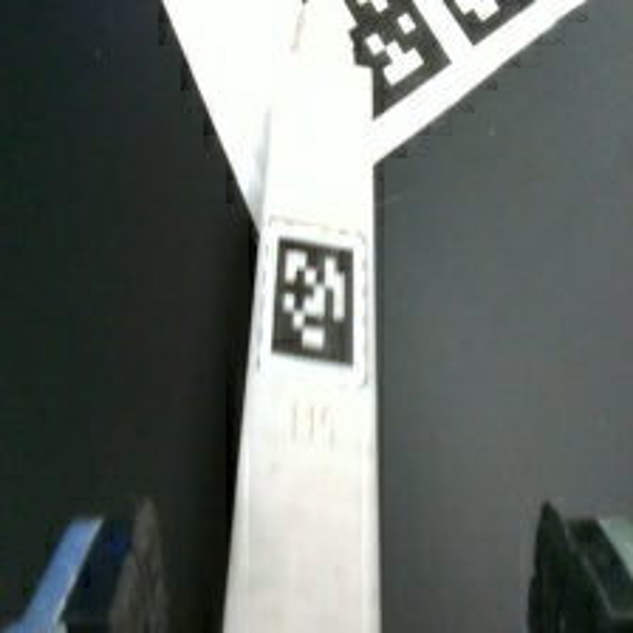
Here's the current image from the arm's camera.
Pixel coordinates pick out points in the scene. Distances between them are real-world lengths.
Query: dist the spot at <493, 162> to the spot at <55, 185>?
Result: Around 16.0 cm, point to point.
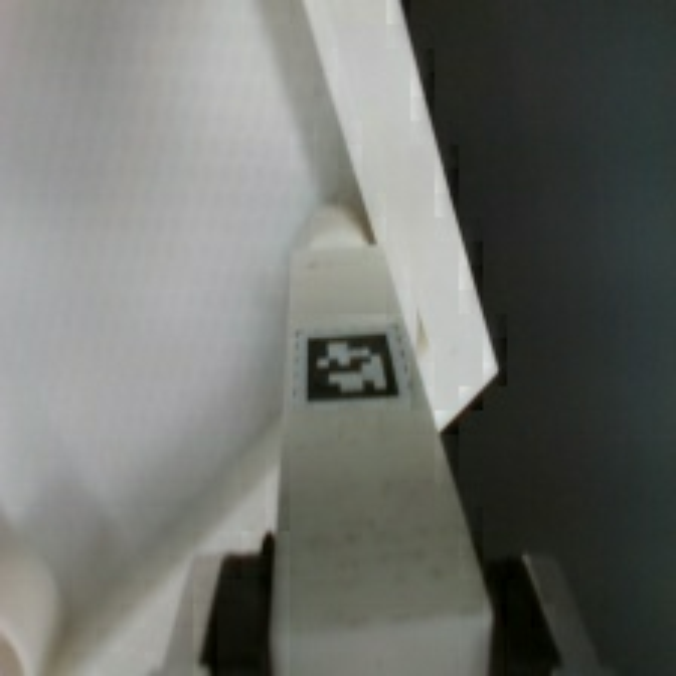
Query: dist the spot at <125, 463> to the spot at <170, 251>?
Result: Around 6.0 cm, point to point.
